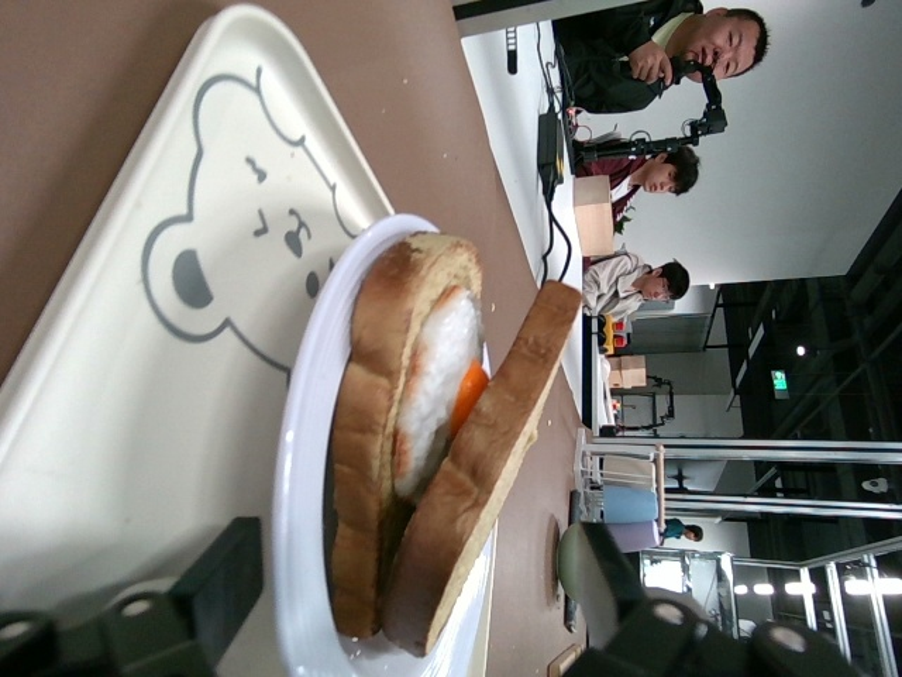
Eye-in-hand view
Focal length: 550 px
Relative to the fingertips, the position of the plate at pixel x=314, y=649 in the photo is lower.
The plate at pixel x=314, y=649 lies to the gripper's left.
